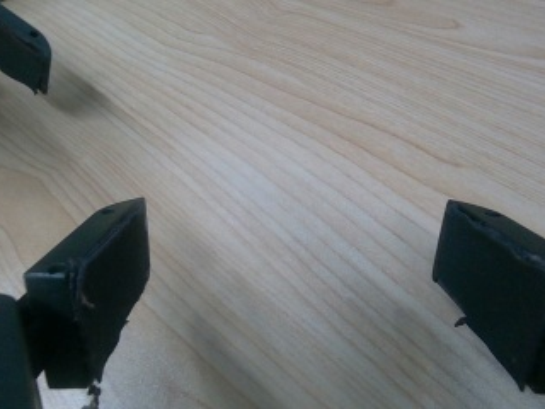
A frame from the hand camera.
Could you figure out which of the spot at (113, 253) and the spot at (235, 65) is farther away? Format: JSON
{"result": "spot at (235, 65)"}
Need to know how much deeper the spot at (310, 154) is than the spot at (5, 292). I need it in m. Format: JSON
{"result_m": 0.034}
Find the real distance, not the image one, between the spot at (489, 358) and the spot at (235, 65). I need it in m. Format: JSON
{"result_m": 0.168}
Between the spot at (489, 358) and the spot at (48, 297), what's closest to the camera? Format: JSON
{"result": "spot at (48, 297)"}
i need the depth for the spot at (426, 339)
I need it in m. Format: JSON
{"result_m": 0.110}
